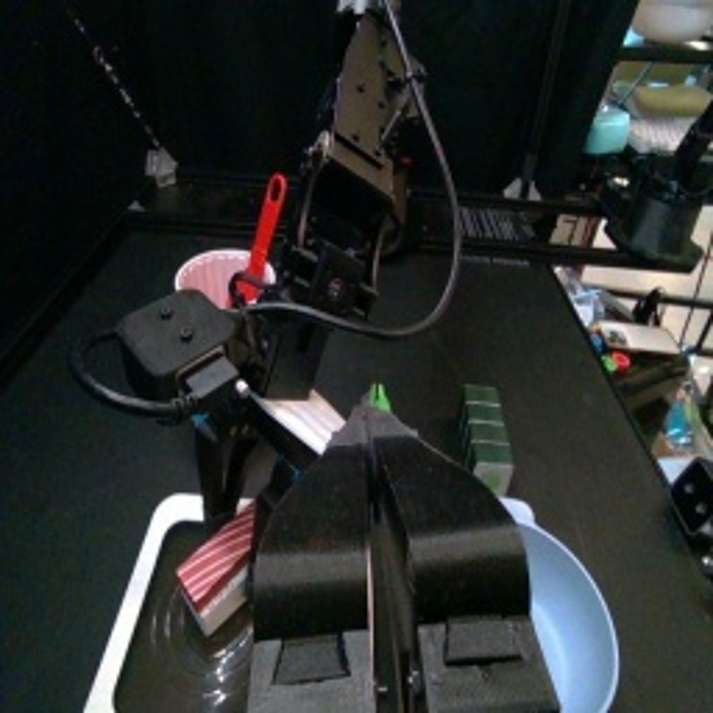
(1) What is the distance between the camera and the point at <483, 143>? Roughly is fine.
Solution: 92 centimeters.
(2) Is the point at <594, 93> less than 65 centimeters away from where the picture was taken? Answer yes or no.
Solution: No.
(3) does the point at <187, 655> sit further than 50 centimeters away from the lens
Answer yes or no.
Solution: No.
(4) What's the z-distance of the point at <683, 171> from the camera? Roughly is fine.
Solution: 66 centimeters.
